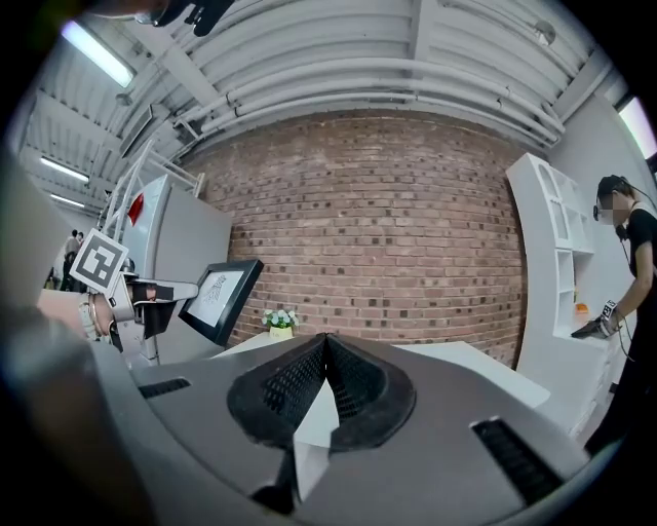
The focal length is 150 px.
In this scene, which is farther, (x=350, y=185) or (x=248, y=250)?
(x=248, y=250)

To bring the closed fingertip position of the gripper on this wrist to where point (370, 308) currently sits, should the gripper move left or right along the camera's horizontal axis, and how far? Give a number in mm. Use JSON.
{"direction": "right", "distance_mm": 237}

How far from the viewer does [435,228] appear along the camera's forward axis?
0.799 metres

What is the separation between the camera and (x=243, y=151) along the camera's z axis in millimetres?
1132

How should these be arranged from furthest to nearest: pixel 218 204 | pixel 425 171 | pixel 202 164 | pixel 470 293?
pixel 202 164, pixel 218 204, pixel 425 171, pixel 470 293

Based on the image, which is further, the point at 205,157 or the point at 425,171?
the point at 205,157

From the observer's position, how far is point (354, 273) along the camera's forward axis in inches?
33.82

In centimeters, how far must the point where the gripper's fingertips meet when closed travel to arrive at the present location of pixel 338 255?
78.7

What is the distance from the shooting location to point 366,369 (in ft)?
0.221

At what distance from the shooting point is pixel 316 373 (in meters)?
0.092

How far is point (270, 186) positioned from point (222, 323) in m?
1.096

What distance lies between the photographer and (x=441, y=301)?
75.1 centimetres

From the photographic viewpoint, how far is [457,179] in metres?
0.794

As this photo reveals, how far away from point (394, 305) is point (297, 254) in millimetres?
638

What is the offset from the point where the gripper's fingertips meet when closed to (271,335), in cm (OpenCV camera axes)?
(-30.2, 35.2, 66.3)

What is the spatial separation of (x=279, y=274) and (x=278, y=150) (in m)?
0.977

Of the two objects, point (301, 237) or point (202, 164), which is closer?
point (301, 237)

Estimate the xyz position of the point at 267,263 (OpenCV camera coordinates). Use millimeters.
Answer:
(-393, 17, 961)

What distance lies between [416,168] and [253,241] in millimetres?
1197

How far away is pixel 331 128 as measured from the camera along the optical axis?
3.275 ft

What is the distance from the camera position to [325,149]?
3.216 feet

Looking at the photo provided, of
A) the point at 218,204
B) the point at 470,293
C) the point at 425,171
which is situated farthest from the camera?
the point at 218,204

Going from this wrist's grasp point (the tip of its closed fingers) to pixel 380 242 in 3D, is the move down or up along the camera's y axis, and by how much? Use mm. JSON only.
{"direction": "up", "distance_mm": 154}

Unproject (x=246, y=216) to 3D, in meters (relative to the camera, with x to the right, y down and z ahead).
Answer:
(-0.593, -0.324, 1.032)

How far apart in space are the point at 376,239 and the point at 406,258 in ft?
0.649

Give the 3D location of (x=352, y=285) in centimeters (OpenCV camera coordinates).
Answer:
(13.5, 13.5, 85.4)

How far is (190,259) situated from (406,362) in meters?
0.972
